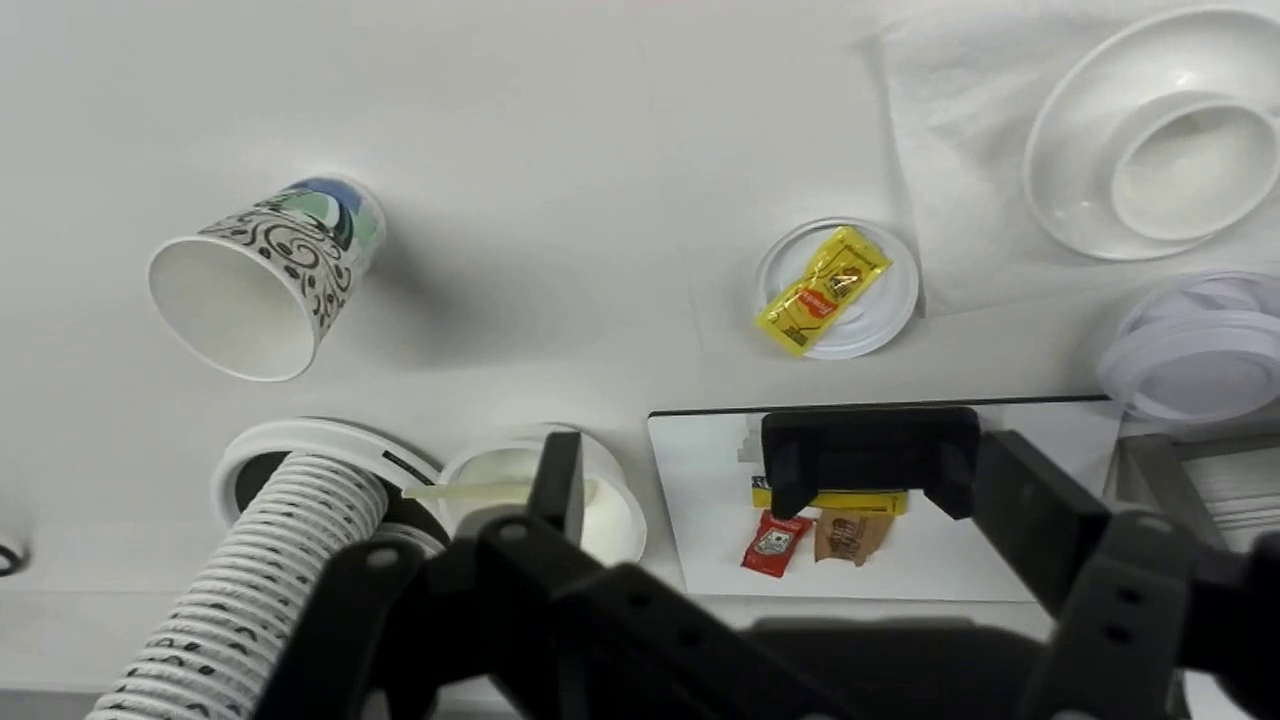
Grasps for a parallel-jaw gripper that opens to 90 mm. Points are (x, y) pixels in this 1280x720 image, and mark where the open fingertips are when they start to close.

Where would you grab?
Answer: [[743, 450], [838, 495]]

